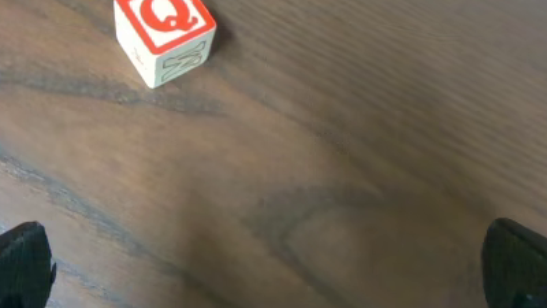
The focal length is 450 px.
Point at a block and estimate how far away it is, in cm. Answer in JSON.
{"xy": [164, 23], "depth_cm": 17.1}
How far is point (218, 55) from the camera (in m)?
0.204
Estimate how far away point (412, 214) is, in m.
0.196
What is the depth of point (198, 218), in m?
0.174
